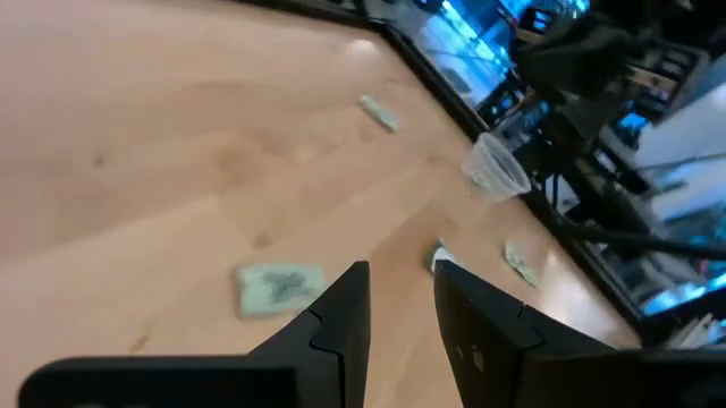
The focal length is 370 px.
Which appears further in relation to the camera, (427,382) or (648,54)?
(648,54)

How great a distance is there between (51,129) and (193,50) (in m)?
0.156

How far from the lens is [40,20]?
232 millimetres

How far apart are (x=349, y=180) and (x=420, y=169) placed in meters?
0.148

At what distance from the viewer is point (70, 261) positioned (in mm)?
165

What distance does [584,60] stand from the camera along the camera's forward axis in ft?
1.026

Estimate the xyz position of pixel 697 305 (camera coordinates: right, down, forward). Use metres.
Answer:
(0.528, 0.155, 0.579)

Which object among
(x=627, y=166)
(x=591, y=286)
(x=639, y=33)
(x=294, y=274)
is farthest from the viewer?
(x=627, y=166)

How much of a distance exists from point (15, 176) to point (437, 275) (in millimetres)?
200

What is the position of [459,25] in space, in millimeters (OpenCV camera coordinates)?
(922, -1792, 3580)

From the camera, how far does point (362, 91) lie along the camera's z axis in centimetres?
50.0

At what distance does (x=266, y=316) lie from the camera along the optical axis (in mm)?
210

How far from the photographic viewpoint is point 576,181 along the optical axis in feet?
2.953

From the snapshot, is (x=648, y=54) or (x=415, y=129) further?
(x=415, y=129)

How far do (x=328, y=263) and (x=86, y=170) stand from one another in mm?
154

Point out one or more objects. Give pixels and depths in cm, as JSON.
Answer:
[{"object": "sachet", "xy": [278, 287], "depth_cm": 22.7}]

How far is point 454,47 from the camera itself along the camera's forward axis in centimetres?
359.7

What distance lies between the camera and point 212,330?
7.35 inches
